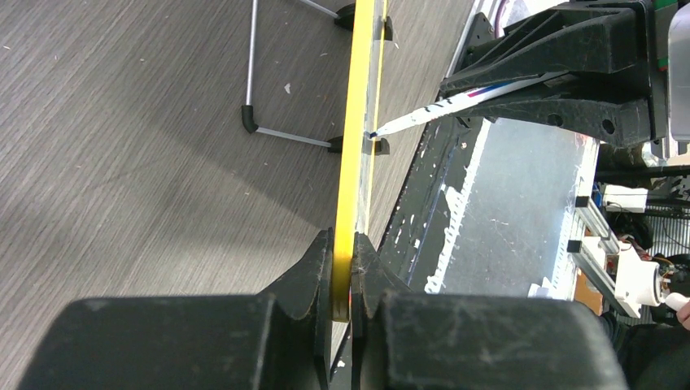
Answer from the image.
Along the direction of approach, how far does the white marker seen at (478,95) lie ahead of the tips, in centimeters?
approximately 10.7 centimeters
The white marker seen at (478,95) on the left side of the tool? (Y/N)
N
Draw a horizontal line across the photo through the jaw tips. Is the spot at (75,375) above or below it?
below
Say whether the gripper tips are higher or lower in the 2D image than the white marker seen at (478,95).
lower
